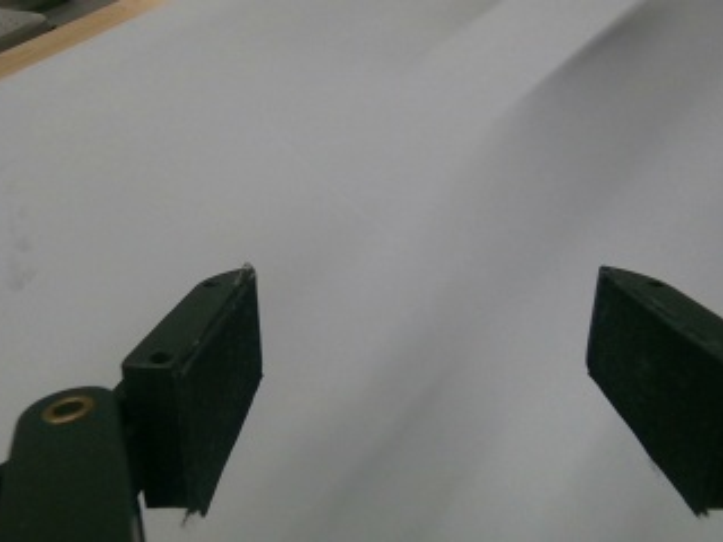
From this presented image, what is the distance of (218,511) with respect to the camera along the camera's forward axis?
0.517 ft

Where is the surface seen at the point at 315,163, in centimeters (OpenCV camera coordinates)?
(-2.3, -5.4, 25.0)

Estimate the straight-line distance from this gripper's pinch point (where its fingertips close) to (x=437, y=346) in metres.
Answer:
0.07

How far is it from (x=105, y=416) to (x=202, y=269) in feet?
0.51

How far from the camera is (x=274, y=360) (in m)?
0.19

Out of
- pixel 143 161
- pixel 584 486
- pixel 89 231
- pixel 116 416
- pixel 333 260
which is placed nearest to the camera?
pixel 116 416

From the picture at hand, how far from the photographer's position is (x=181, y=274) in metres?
0.22

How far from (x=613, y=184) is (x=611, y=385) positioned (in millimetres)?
155

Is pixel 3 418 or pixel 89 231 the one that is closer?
pixel 3 418

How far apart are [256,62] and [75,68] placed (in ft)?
0.41

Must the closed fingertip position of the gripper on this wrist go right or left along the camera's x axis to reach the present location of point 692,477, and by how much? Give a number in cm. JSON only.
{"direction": "right", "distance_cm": 3.9}

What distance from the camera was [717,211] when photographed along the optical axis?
20.6cm

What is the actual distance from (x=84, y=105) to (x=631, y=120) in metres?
0.31

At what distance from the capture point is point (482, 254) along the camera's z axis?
0.21 m

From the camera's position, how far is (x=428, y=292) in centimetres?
19.7

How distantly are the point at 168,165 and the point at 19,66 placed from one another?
0.727ft

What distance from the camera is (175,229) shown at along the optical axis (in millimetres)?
233

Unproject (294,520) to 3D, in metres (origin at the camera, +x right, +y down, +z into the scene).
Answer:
(-0.021, 0.078, 0.153)

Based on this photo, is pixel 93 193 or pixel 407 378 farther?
pixel 93 193

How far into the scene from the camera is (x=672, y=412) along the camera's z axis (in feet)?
0.26

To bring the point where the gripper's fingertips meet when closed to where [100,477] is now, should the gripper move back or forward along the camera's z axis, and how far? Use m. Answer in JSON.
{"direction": "back", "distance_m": 0.058}

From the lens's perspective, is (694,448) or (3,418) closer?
(694,448)

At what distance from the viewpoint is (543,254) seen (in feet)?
0.66

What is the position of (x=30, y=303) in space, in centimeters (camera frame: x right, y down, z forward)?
(-14.4, 1.4, 21.6)

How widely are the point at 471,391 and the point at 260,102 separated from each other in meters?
0.20

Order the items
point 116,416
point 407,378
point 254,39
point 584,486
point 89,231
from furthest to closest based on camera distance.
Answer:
point 254,39
point 89,231
point 407,378
point 584,486
point 116,416

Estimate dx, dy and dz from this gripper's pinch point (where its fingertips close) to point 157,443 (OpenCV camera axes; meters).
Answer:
(-0.042, 0.017, -0.043)
